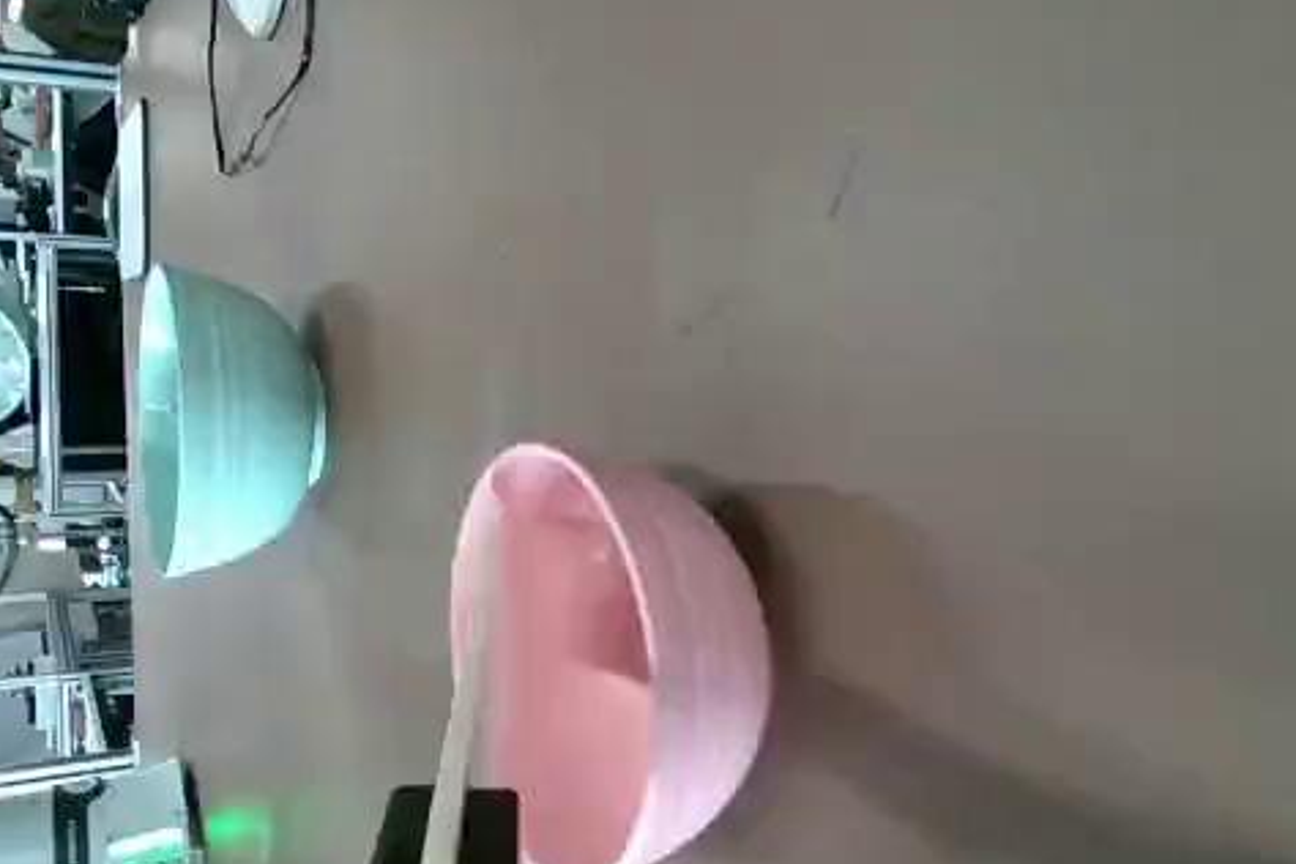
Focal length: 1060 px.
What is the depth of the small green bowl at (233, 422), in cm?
63.8
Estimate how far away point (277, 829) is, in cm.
84.8
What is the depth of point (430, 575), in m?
0.52
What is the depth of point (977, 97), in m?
0.22
